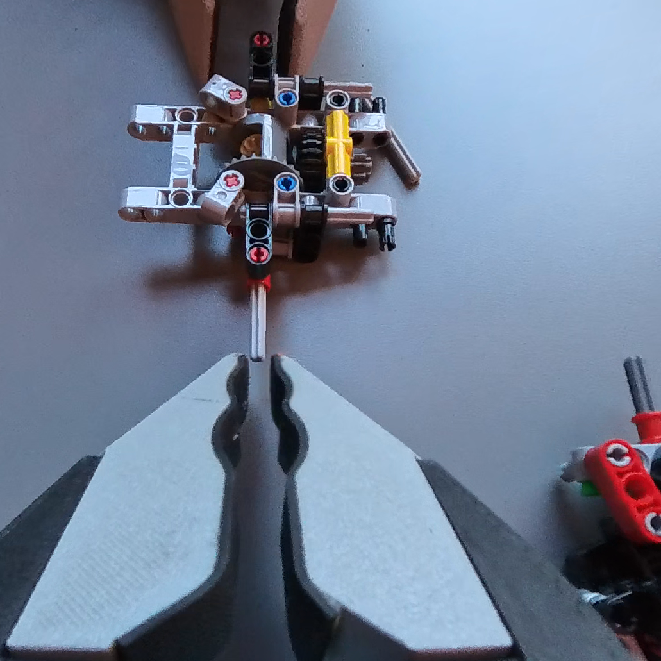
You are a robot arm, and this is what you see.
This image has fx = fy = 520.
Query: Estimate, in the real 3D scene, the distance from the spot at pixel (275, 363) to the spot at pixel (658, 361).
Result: around 11.1 centimeters
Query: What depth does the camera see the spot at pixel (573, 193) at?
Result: around 18.7 centimeters
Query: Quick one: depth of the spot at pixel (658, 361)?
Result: around 16.1 centimeters
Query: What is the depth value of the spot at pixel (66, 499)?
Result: around 7.7 centimeters
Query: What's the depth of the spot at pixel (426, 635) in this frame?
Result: around 6.2 centimeters
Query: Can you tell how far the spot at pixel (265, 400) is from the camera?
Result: around 15.7 centimeters
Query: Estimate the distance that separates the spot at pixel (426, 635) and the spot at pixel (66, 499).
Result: around 5.9 centimeters
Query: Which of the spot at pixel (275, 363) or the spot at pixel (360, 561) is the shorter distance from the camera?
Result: the spot at pixel (360, 561)
